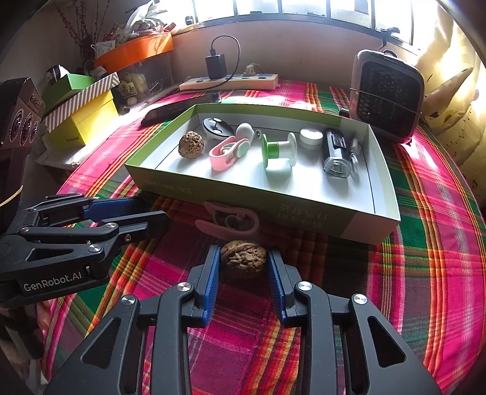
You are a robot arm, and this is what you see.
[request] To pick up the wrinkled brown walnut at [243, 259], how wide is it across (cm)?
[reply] 3 centimeters
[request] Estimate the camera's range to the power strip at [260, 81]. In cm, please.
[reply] 36 centimeters
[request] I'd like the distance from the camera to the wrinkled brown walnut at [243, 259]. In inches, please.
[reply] 4 inches
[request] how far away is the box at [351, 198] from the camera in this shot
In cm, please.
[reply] 15 centimeters
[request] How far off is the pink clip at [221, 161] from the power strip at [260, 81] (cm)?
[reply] 30 centimeters
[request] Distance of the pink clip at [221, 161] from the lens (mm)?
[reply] 179 millimeters
